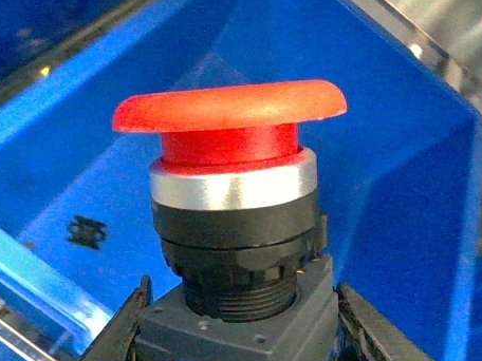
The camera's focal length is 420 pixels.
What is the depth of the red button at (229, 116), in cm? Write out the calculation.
Physical size ≈ 1.2 cm
Opposite edges: (227, 88), (234, 163)
Size in pixels = sqrt((234 - 227)^2 + (163 - 88)^2) = 75 px
Distance from the camera = focal length * physical size / size in pixels = 420 * 1.2 / 75 = 6.7 cm
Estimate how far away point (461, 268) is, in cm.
35.3
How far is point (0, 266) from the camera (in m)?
0.190
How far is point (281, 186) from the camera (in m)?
0.070
